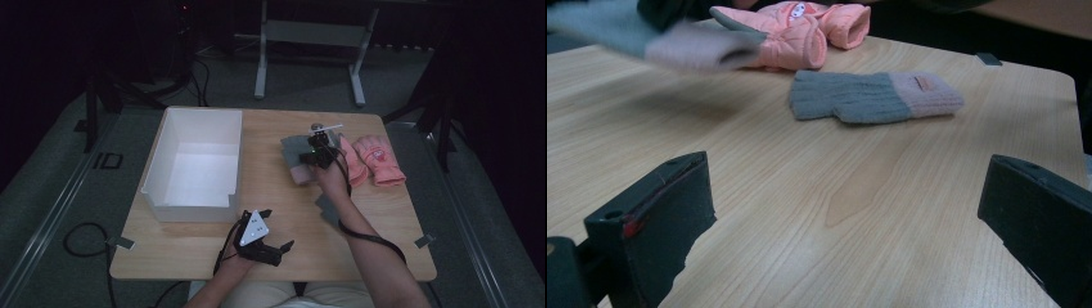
(1) Which of the point at 1026,211 and the point at 622,131 is at the front, depth-wise?
Solution: point at 1026,211
(2) How far away does the point at 789,240 sit from the point where this was shot? Give it in centimetres. Number only.
Solution: 15.1
(3) Is it more than 10 centimetres from the camera to the matching grey glove seen at 868,96?
Solution: yep
(4) What's the distance between the matching grey glove seen at 868,96 and the point at 1040,209? Give it in centimetres. Number only.
Solution: 20.6
(5) From the camera, how far is the point at 802,242? Give it in centimetres. Number only.
Solution: 15.0
(6) the depth at the point at 840,213? Give it in centimetres. Number only.
Solution: 16.6
(7) Is the point at 1010,104 further back in the scene than the point at 1040,209?
Solution: yep
